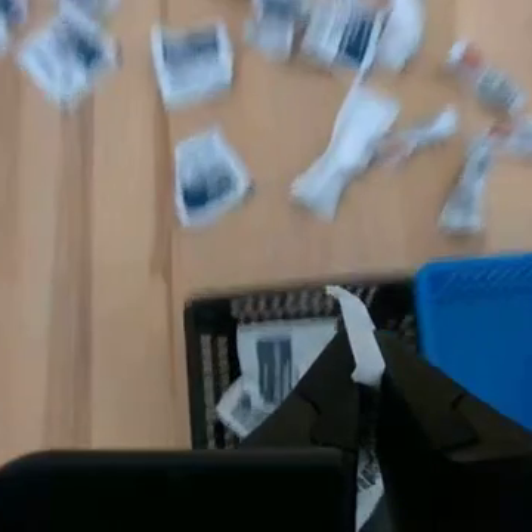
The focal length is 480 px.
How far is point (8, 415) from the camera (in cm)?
26.4
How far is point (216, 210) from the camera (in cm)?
28.4
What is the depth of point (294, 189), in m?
0.285
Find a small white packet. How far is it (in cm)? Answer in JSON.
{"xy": [194, 56], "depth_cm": 30.3}
